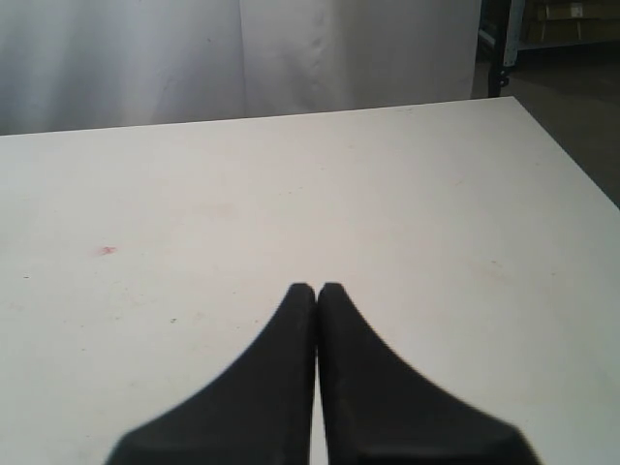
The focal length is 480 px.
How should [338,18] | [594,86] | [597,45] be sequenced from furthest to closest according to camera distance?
[597,45], [594,86], [338,18]

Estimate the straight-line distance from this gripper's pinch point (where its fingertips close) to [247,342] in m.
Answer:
0.234

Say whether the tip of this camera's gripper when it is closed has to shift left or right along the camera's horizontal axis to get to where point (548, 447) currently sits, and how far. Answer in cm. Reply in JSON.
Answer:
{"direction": "right", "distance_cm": 13.1}

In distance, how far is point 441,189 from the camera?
0.484 metres

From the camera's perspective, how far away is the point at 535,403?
11.32 inches

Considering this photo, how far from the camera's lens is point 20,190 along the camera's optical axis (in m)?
0.550

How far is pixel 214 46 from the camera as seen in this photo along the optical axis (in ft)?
2.570

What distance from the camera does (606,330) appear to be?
0.326 m

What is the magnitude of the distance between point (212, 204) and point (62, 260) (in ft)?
0.479

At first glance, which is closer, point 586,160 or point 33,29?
point 33,29

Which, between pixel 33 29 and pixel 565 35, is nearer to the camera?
pixel 33 29

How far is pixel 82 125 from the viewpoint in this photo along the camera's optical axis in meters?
0.857

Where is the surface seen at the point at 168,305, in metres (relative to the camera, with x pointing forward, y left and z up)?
(0.380, 0.112, -0.073)

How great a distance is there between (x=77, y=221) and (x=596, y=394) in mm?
465

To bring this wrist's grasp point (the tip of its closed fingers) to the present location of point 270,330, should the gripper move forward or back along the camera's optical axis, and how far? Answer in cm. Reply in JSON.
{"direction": "back", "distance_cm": 2.9}

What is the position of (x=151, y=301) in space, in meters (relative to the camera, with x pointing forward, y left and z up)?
(0.385, 0.126, -0.071)

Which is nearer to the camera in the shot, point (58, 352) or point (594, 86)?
point (58, 352)

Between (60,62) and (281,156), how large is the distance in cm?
48.1

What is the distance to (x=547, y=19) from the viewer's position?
7.974 feet

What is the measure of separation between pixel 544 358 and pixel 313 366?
0.266 meters

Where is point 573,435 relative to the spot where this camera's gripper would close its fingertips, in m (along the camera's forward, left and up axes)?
(0.150, -0.146, -0.091)

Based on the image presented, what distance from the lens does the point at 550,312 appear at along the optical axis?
0.343 metres

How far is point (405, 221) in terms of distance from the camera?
445 millimetres

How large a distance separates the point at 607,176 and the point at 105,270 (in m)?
1.763

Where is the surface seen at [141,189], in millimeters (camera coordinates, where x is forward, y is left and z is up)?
(531, 185, 27)

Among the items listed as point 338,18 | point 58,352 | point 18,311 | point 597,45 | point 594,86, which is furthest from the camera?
point 597,45

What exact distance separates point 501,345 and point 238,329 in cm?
18.4
